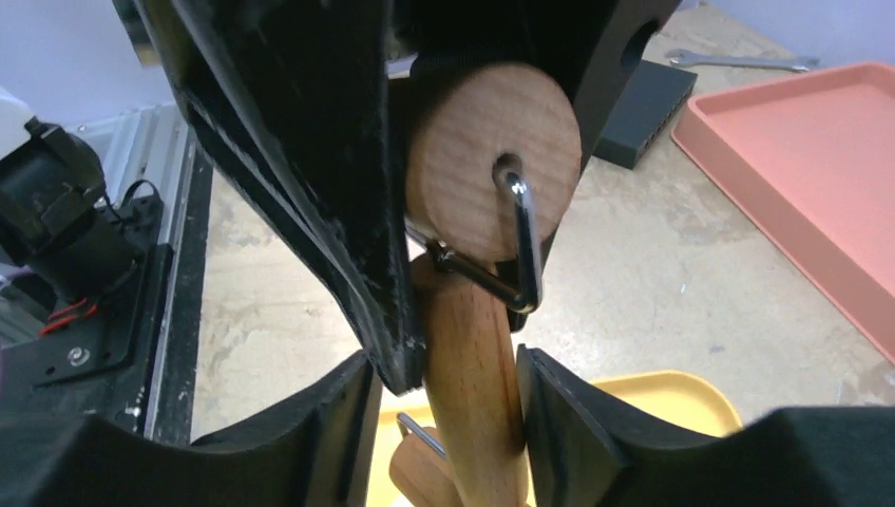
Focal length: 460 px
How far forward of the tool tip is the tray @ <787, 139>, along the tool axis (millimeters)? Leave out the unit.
297
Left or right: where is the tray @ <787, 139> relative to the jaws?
right
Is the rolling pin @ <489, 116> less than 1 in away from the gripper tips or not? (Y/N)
N
